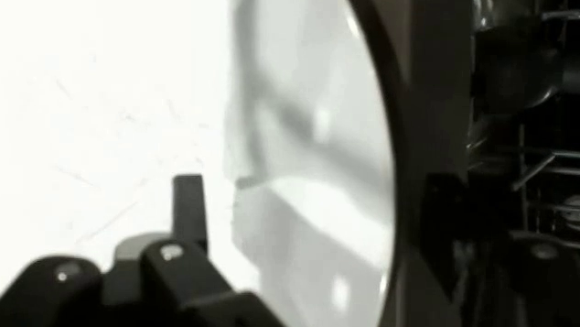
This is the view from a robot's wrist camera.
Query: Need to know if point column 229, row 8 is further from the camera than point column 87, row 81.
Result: no
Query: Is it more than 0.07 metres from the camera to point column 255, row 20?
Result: yes
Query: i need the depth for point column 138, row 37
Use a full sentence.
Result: Along the camera's viewing axis, point column 138, row 37 is 0.198 metres out.
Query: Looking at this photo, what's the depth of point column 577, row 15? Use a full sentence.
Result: The distance from the camera to point column 577, row 15 is 0.418 metres.
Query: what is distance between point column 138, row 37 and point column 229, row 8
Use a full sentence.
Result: The actual distance between point column 138, row 37 and point column 229, row 8 is close to 0.037 metres.
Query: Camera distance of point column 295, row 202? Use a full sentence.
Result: The camera sees point column 295, row 202 at a depth of 0.175 metres.
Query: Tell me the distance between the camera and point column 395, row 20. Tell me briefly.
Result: Point column 395, row 20 is at a depth of 0.162 metres.
